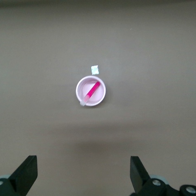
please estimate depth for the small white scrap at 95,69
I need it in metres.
0.568 m
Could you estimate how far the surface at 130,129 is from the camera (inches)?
22.6 in
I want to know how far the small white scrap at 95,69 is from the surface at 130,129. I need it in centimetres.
25.0 cm
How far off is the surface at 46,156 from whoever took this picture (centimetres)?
59.0 cm
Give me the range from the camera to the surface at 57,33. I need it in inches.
22.3 in
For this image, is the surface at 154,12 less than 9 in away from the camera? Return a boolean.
false
